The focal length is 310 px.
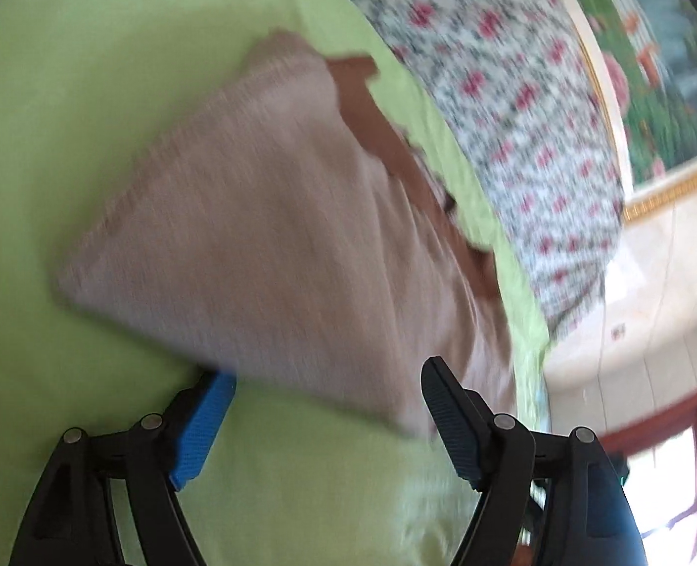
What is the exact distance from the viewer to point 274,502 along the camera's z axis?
10.1 cm

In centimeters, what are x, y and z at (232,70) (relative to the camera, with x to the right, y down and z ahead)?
(-7.4, -14.0, 15.4)

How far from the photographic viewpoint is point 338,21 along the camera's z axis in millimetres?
285

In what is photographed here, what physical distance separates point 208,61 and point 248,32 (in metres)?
0.073

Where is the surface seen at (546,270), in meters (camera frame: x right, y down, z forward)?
(0.534, -0.031, 0.696)

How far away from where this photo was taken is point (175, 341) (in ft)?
0.293

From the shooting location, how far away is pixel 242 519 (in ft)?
0.287

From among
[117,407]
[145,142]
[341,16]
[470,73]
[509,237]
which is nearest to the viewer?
[117,407]

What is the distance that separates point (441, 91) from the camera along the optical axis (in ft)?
1.391

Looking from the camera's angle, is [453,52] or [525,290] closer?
[453,52]

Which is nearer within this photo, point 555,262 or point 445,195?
point 445,195

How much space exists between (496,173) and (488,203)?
0.065m

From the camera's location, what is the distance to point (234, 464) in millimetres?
95

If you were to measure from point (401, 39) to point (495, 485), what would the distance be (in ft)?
1.763

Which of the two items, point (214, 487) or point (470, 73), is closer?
point (214, 487)

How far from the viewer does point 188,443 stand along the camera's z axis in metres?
0.065

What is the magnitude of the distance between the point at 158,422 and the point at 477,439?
3.39 inches

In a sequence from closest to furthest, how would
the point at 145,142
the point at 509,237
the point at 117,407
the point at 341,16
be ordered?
the point at 117,407
the point at 145,142
the point at 341,16
the point at 509,237

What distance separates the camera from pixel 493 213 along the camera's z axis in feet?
1.805

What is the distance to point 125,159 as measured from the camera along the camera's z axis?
0.090 m

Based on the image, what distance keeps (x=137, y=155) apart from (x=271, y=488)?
0.149m

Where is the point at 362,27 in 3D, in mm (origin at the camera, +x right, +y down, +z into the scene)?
(27, -365, 323)

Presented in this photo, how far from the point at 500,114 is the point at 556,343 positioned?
0.780 meters
